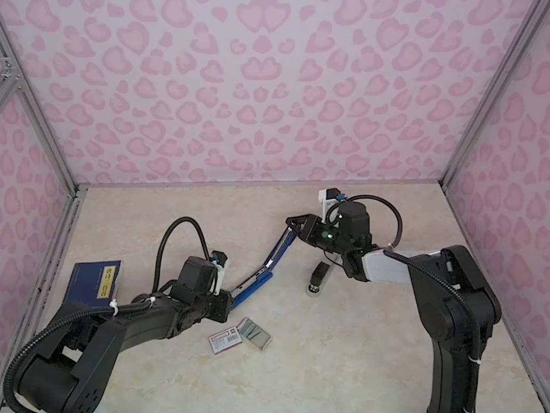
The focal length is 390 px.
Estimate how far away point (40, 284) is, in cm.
105.4
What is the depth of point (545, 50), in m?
0.872
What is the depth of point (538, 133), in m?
0.910
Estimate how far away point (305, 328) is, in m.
0.933
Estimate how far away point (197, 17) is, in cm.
89.1
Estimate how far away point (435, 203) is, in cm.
120.1
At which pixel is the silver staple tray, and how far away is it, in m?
(247, 327), 0.927 m
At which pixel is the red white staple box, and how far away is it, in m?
(221, 341), 0.899 m
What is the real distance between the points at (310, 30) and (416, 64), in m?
0.284
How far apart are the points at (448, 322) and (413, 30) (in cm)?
69.8
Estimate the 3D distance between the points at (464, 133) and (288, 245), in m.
0.622
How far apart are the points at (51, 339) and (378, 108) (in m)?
0.961
